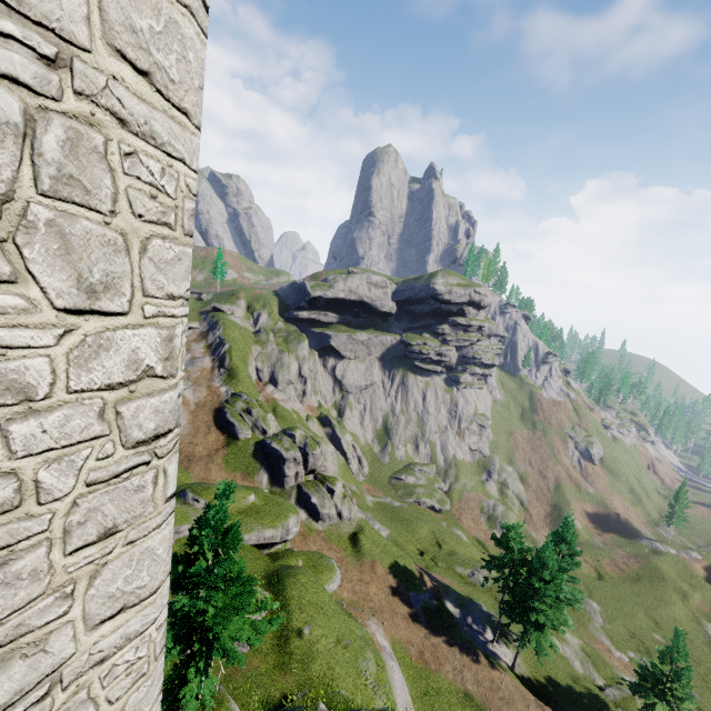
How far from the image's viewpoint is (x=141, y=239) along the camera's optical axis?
121 inches

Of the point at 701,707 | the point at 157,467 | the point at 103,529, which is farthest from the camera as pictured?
the point at 701,707

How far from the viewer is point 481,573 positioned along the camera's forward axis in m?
48.2

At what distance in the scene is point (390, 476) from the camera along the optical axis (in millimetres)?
69062

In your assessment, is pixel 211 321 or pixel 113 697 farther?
pixel 211 321

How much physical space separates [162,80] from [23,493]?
346 centimetres

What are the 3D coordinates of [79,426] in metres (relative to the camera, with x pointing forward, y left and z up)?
(2.91, 2.26, -0.58)

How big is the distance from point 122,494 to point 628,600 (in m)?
74.5

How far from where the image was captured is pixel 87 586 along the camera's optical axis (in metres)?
3.23

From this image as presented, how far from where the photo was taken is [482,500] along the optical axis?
69.9 meters

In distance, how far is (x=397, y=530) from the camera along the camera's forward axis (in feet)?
174

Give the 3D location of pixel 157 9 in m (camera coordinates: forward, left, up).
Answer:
(2.85, 1.59, 2.77)

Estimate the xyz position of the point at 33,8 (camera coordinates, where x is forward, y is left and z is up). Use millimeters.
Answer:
(2195, 1986, 2144)

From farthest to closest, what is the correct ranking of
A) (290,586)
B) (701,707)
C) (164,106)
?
(701,707) → (290,586) → (164,106)

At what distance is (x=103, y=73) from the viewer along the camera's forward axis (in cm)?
260

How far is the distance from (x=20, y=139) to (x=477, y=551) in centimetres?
6694

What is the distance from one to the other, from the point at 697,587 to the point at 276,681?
74.6 metres

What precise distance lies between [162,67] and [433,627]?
4235 centimetres

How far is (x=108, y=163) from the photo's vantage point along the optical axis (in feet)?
8.98

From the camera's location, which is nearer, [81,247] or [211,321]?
[81,247]

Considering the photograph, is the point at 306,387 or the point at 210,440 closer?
the point at 210,440

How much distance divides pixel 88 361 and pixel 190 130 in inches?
90.7

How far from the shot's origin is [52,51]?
232 centimetres
